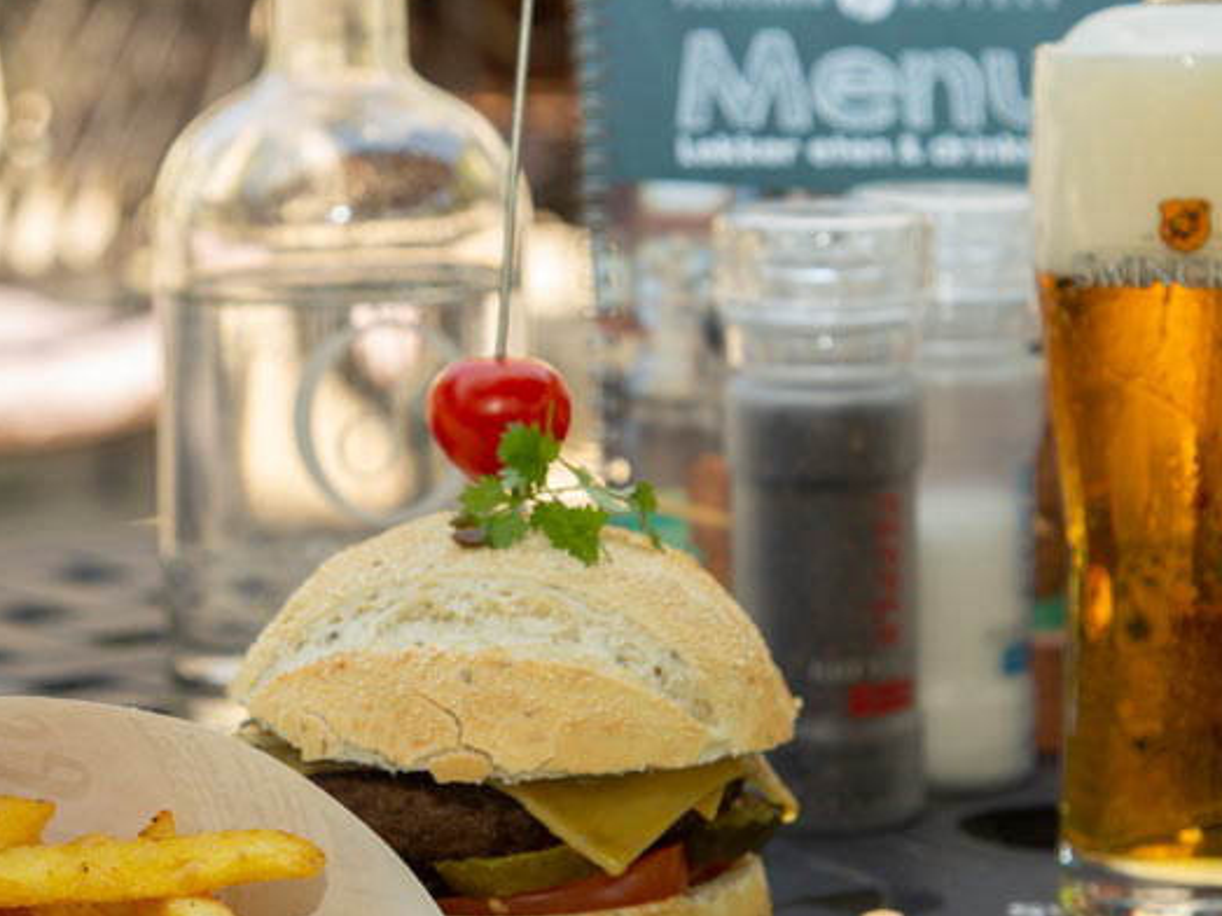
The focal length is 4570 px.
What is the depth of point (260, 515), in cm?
107.0
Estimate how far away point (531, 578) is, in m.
0.846
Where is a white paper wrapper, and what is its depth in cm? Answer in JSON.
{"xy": [89, 793], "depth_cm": 83.9}
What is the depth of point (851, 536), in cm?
95.2
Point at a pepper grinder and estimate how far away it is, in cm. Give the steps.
Pixel: (832, 487)
Edges: (807, 199), (856, 828)
Size in the image = sqrt((856 - 807)^2 + (828 - 199)^2) = 631 px
Real size: about 13.1 cm
Distance = focal length * real size / size in the image = 4570 * 13.1 / 631 = 94.9 cm
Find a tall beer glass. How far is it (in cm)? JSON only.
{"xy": [1190, 456], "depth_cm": 89.4}
